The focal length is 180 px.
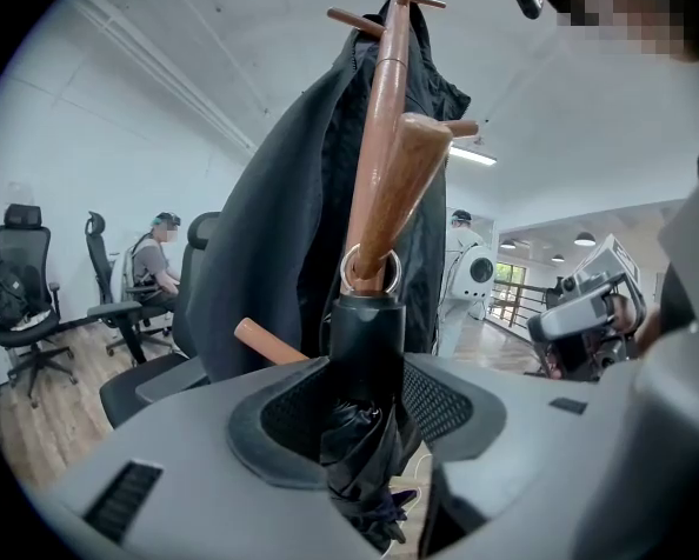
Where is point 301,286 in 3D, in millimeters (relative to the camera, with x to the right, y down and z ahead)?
(-44, 6, 163)

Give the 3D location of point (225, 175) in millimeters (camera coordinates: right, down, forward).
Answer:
(-2408, -1947, 2720)

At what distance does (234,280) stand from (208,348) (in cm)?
9.4

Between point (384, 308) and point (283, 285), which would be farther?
point (283, 285)

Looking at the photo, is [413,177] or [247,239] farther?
[247,239]

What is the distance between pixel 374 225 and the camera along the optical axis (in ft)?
0.286

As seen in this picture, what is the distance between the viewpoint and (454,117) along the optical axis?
7.08 inches

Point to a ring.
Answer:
[371, 270]

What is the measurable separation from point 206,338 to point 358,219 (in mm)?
208

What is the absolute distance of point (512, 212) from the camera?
280.9cm

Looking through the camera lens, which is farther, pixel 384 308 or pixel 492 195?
pixel 492 195

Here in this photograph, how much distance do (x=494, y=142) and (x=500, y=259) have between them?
9.273ft

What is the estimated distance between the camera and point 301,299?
0.165 meters

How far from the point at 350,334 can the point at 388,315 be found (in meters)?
0.024

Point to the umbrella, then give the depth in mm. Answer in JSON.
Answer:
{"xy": [366, 358], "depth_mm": 96}

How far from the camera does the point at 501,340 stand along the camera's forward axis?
2436 millimetres

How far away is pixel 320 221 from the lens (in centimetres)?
15.2

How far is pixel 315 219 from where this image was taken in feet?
0.498

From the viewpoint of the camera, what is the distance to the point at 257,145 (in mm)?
2641
